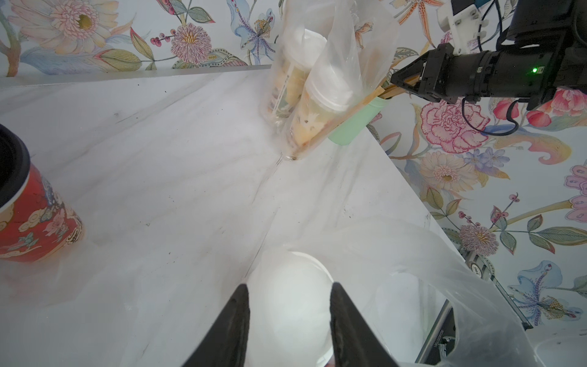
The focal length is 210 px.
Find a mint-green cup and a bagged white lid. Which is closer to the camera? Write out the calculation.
Mint-green cup: at (345, 133), depth: about 52.0 cm
Bagged white lid: at (327, 87), depth: about 31.0 cm
Comparison: 31.0 < 52.0
Closer to the camera: bagged white lid
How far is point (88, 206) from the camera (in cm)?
28.9
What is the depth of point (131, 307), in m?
0.261
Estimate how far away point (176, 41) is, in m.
0.445
